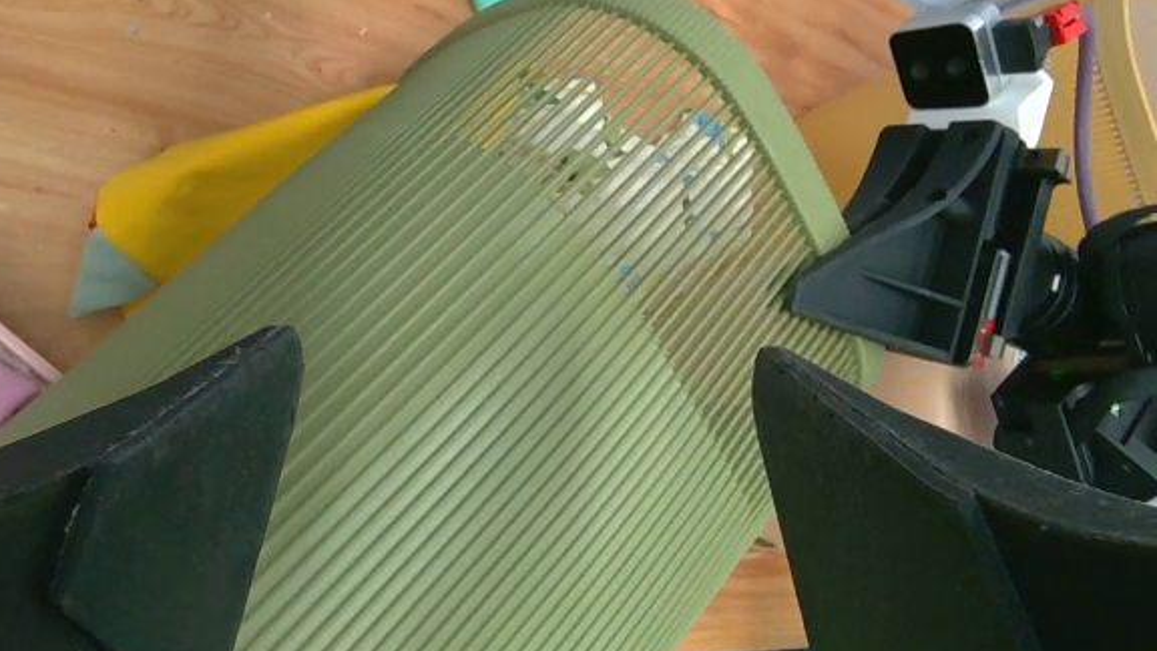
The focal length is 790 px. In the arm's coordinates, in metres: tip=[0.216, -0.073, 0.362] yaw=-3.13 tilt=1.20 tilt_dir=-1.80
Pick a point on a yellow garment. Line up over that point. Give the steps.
Yellow garment: at (173, 203)
Going straight down, the gripper lands at: (366, 387)
Error right in the picture: about -0.028 m
Error up in the picture: about 0.111 m
Picture right, in the arm's axes = (cos(yaw), sin(yaw)) = (cos(-3.13), sin(-3.13)) = (-1.000, -0.012)
Picture up, in the arm's axes = (-sin(yaw), cos(yaw)) = (0.012, -1.000)
Move = error right * picture right + error up * picture up = -0.028 * (-1.000, -0.012) + 0.111 * (0.012, -1.000) = (0.029, -0.111) m
Target = tip + move = (0.216, -0.073) + (0.029, -0.111) = (0.245, -0.184) m
Distance to move = sqrt(0.029^2 + (-0.111)^2) = 0.115 m
Lined up before moving (within 0.02 m)? 0.115 >= 0.02, so no
